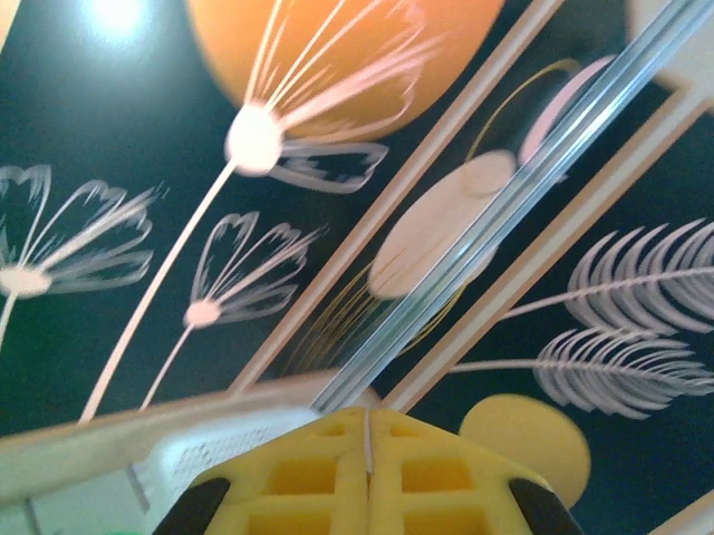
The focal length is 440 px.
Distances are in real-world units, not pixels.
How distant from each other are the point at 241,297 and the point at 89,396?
0.15m

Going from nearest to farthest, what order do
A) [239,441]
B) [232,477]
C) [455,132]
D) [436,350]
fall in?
[232,477]
[455,132]
[239,441]
[436,350]

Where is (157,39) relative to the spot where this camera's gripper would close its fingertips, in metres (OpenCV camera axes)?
(-0.096, -0.144, 0.115)

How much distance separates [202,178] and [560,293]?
20.14 inches

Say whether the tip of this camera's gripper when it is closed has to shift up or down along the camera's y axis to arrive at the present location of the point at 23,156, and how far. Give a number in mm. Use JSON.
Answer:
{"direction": "up", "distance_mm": 88}

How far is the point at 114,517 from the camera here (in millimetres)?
447

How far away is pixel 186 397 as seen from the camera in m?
0.47

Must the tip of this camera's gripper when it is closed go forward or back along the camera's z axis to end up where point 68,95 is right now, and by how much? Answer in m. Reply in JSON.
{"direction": "forward", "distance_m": 0.108}

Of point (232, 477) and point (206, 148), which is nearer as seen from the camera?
point (232, 477)

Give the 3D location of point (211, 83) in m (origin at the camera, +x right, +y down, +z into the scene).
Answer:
(-0.079, -0.103, 0.242)

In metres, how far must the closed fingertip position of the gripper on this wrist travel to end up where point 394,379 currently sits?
0.66

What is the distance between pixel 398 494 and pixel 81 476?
1.674 feet

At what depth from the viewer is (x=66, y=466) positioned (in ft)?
1.36

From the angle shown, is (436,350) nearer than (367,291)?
No

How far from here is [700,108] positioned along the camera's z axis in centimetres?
53.7

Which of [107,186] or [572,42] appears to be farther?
[572,42]

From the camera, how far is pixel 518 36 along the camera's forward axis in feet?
1.28

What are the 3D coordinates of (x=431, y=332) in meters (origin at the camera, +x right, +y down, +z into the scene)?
(0.122, 0.100, 0.706)

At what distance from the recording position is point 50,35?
18.2 centimetres

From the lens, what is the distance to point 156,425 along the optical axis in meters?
0.46

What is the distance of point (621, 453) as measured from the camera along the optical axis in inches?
22.08

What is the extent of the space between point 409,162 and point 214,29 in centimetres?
23.9

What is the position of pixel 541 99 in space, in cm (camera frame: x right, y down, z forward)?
(21.6, -19.7, 50.7)

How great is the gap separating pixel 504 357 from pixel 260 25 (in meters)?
0.55

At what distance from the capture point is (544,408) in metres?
0.61

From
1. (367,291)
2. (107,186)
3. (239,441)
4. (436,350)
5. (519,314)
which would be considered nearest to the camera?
(107,186)

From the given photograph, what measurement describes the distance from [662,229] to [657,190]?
0.165ft
